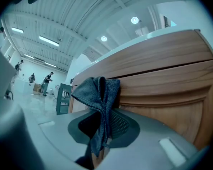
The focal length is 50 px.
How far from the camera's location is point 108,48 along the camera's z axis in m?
5.895

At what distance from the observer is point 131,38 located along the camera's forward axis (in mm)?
4027

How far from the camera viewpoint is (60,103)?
2.755ft

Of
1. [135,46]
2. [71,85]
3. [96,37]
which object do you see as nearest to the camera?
[135,46]

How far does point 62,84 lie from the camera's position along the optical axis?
86.2 centimetres

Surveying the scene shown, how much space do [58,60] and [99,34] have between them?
14.150 ft

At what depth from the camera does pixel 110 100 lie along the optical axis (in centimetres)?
10.4

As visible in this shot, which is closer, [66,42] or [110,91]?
[110,91]

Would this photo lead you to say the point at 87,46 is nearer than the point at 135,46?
No

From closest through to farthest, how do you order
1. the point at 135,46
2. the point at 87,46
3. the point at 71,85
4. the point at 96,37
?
the point at 135,46
the point at 71,85
the point at 96,37
the point at 87,46

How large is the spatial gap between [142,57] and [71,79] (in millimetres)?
3482

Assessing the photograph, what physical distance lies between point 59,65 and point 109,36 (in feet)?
18.479

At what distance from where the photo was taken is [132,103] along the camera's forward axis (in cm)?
8.6

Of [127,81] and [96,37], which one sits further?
[96,37]

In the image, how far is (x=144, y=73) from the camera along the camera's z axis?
8.0 centimetres

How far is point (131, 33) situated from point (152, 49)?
6.229m

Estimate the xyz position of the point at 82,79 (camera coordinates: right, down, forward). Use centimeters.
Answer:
(-10.1, -2.3, 21.8)

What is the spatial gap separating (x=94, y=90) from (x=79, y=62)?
436.0cm

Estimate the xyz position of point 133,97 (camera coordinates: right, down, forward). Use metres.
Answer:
(0.046, 0.022, 0.087)

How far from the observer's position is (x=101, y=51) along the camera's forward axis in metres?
6.544

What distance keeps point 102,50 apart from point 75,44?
4.947m

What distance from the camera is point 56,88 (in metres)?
2.222

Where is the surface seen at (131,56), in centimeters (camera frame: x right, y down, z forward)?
(5.3, -6.1, 10.2)
